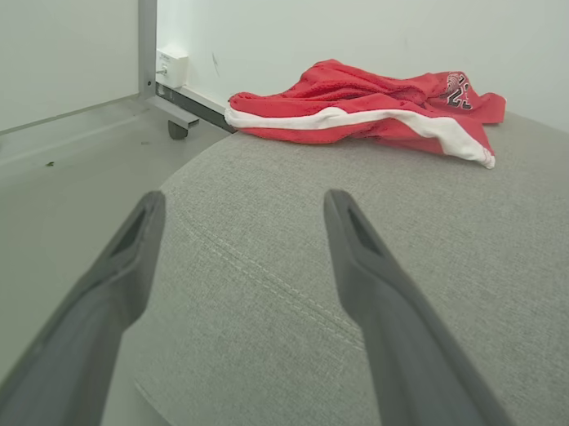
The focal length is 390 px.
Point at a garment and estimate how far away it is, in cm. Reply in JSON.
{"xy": [422, 113], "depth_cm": 37.2}
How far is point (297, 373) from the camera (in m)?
0.247
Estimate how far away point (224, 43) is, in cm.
100.0
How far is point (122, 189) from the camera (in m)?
0.817
